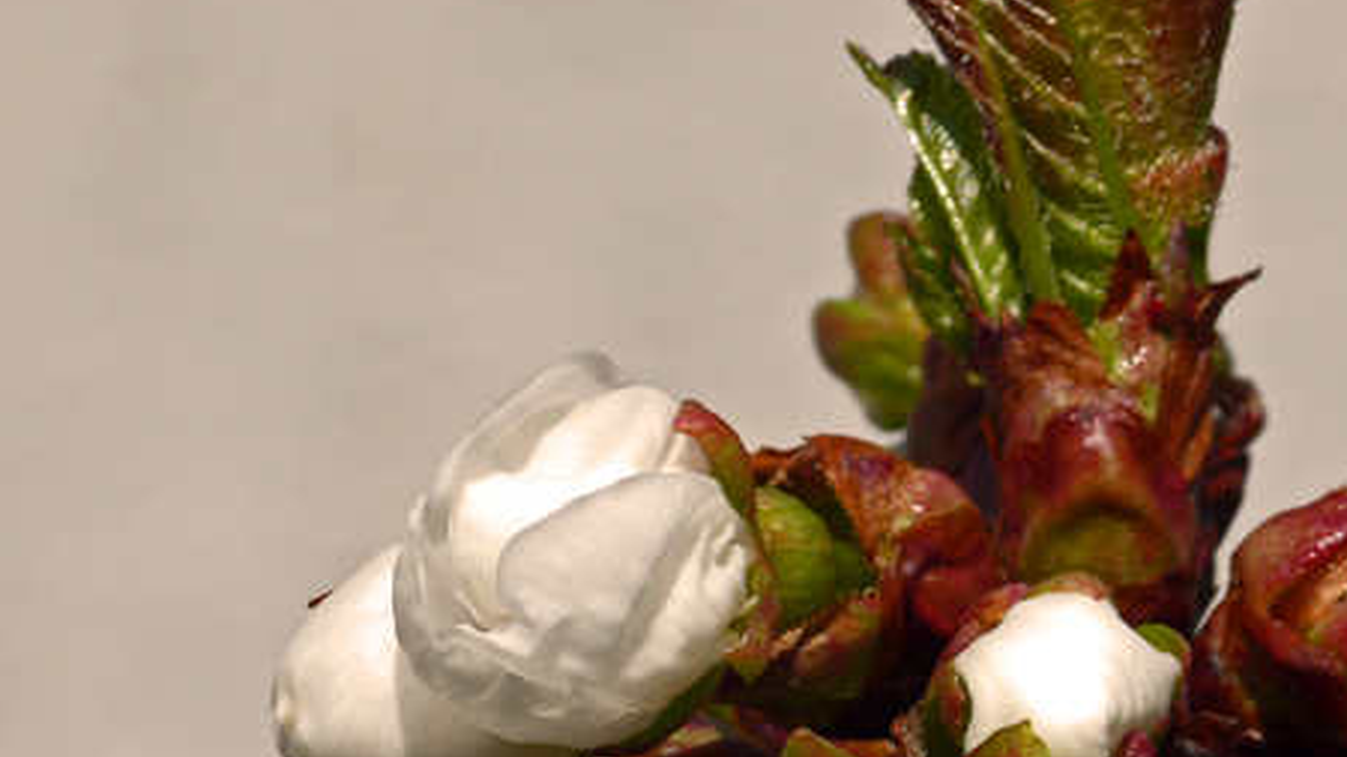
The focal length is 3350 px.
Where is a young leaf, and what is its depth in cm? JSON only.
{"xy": [950, 175], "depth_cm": 14.2}
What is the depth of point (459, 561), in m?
0.115
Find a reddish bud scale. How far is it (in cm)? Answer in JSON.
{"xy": [1118, 435], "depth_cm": 12.8}
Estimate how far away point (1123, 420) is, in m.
0.128
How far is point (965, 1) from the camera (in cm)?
13.8
